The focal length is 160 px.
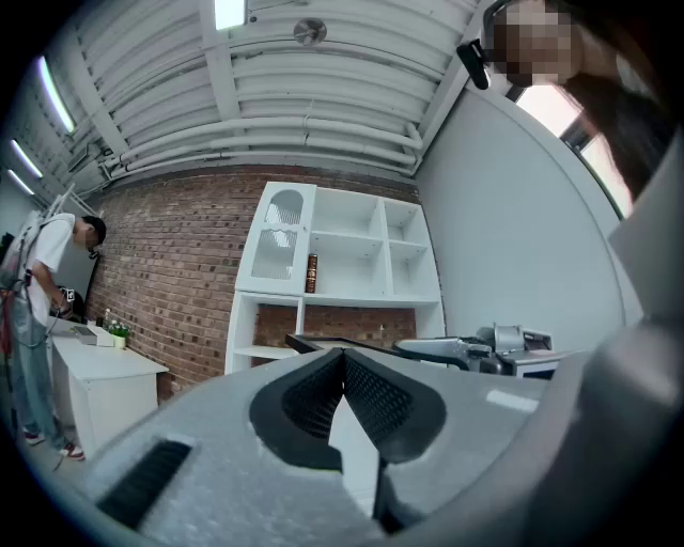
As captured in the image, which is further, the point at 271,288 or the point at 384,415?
the point at 271,288

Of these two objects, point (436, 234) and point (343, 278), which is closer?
point (343, 278)

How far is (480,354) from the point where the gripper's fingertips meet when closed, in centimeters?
13.6

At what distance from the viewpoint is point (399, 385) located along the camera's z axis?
2.37 inches

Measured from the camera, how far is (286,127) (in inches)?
39.96

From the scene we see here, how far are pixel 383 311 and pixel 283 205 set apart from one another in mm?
869

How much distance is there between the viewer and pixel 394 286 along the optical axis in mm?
1005

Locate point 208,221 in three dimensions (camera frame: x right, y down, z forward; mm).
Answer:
(-1040, -379, 1022)

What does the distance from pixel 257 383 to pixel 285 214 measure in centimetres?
83.5

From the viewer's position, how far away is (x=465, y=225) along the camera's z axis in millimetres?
947

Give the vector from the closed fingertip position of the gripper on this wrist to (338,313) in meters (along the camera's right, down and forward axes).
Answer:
(-0.033, 0.212, 0.851)

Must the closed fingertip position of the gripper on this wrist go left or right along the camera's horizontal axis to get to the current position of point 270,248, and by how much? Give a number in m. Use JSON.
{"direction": "left", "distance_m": 0.338}

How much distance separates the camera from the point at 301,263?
27.45 inches

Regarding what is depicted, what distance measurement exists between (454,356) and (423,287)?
2.732 ft

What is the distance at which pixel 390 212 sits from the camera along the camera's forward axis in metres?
1.04

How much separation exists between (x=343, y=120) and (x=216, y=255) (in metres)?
1.58

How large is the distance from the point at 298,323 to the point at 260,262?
31.8 cm

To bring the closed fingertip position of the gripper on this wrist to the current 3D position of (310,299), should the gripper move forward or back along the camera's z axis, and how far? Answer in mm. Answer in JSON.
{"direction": "forward", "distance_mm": 627}

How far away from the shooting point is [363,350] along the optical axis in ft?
0.33

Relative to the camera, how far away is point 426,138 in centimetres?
114.3

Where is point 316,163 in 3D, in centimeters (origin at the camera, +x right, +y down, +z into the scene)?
(-24.6, -103.2, 139.2)

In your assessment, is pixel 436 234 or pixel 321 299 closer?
pixel 321 299

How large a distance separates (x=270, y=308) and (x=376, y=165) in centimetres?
148.7

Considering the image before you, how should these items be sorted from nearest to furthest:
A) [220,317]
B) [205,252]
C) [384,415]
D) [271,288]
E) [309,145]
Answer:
[384,415]
[271,288]
[220,317]
[205,252]
[309,145]

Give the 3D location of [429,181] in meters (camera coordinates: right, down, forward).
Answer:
(0.841, -0.866, 1.339)

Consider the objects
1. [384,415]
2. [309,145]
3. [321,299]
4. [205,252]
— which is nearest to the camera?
[384,415]

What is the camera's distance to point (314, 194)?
846 millimetres
